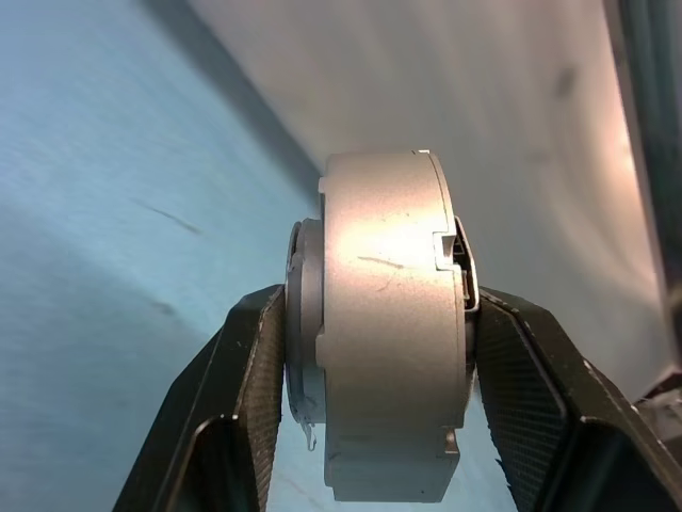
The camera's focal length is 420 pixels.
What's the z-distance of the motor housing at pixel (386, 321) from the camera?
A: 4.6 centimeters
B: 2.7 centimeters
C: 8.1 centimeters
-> C: 8.1 centimeters
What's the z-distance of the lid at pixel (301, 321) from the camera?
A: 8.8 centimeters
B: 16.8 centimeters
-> A: 8.8 centimeters
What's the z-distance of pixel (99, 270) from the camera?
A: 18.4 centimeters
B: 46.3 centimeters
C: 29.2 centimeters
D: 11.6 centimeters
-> A: 18.4 centimeters
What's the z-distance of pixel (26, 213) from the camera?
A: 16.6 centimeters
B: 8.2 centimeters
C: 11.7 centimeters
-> A: 16.6 centimeters
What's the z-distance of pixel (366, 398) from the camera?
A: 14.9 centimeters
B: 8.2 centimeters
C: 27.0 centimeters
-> B: 8.2 centimeters
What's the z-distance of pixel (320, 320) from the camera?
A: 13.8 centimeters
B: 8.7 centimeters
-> B: 8.7 centimeters
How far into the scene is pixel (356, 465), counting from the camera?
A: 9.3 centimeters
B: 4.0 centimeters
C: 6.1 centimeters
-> A: 9.3 centimeters
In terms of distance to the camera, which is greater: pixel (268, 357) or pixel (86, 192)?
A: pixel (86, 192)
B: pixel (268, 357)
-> A: pixel (86, 192)
